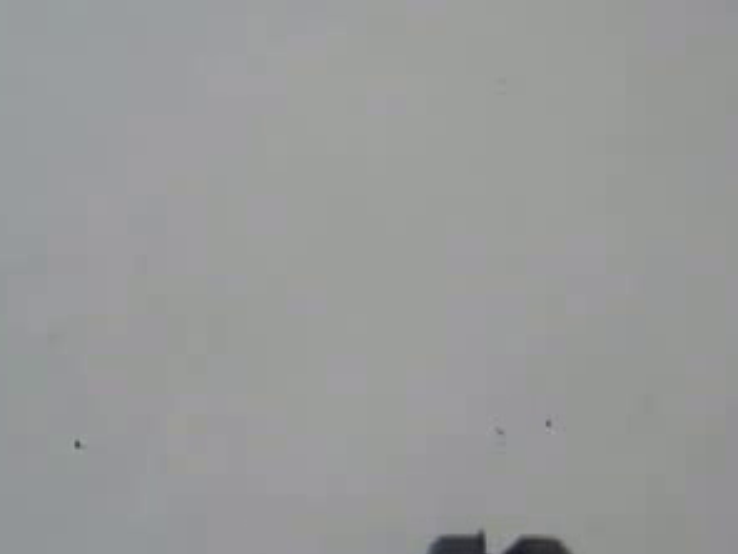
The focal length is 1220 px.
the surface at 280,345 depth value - 31.7 cm
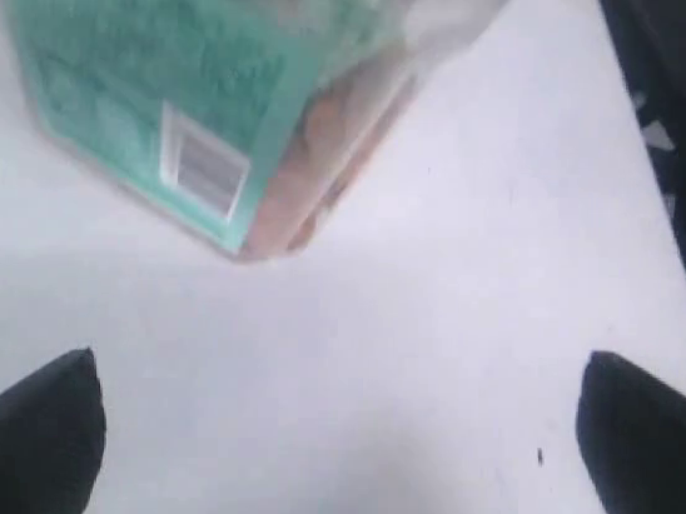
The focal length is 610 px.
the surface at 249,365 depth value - 17.4 cm
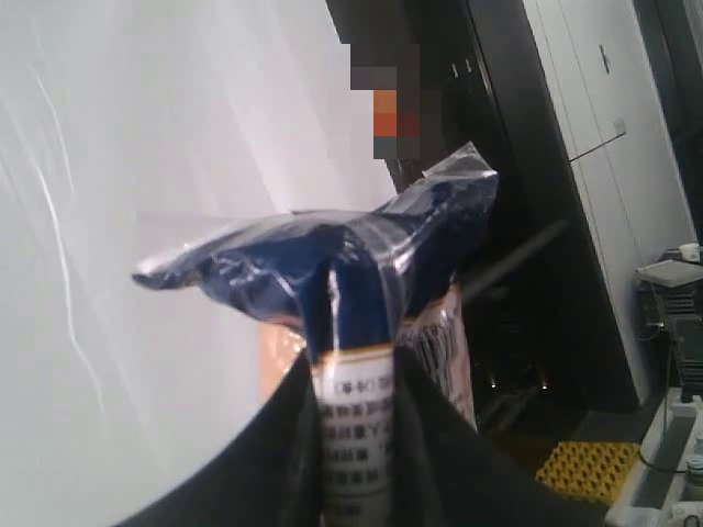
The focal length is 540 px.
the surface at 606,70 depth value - 263.7 cm
